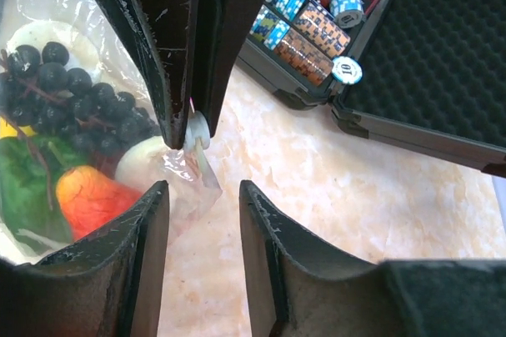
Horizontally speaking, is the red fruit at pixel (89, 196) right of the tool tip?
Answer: No
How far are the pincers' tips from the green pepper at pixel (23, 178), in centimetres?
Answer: 14.3 centimetres away.
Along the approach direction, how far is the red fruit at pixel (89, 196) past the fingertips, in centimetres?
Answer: 3.6 centimetres forward.
